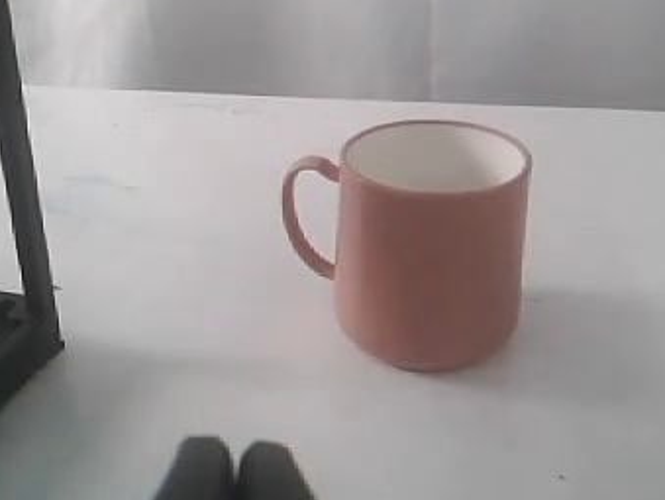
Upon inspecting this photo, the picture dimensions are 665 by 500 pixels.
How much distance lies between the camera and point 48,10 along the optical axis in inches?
33.35

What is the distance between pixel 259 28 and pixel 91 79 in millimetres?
167

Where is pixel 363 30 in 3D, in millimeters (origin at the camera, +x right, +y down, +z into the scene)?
(25, -182, 808)

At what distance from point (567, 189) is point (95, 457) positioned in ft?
1.137

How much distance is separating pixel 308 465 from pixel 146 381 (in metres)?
0.092

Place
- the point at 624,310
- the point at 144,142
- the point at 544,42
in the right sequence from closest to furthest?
the point at 624,310 < the point at 144,142 < the point at 544,42

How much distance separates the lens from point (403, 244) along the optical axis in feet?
1.338

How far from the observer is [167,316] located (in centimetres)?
47.9

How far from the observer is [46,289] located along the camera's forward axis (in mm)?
432

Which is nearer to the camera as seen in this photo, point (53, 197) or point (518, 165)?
point (518, 165)

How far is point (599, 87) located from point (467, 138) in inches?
14.89

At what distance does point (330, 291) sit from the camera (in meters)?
0.502

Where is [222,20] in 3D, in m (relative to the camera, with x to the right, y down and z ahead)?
(-0.093, -0.195, 0.819)

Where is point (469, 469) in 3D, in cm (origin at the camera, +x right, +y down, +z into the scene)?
(5.3, 8.6, 38.6)

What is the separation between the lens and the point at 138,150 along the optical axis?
66.6cm

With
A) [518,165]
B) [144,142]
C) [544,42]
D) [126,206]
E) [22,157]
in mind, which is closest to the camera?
[22,157]

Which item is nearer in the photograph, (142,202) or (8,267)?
(8,267)

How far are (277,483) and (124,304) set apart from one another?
15.61 inches

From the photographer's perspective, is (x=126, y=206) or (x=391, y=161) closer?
(x=391, y=161)

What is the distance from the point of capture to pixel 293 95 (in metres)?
0.846

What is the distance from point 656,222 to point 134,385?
1.026 feet

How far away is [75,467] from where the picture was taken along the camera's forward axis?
0.381 metres

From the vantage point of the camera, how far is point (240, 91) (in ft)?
2.781
